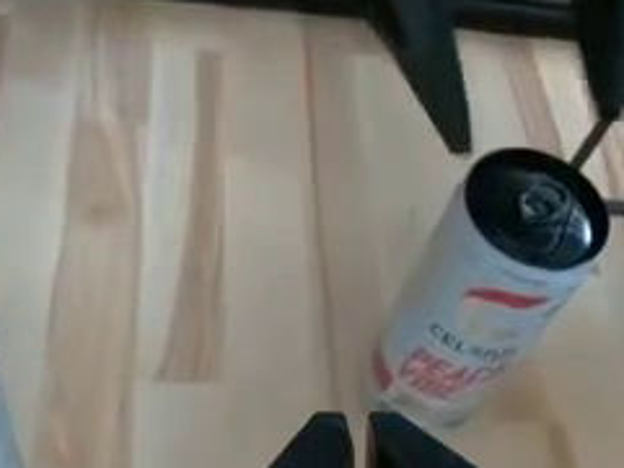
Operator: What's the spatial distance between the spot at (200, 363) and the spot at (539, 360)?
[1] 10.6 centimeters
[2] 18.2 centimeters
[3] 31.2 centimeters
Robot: 2
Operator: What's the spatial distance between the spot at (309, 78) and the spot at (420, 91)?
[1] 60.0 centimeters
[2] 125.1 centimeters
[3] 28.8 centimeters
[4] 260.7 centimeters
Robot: 3
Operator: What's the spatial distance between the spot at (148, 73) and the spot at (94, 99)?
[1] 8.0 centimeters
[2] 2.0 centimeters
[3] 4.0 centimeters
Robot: 3
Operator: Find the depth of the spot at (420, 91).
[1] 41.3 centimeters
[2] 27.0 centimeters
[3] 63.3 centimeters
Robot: 2
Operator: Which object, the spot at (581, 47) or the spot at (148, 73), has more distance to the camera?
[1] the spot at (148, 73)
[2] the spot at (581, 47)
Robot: 1
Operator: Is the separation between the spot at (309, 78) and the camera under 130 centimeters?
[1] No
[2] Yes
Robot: 2
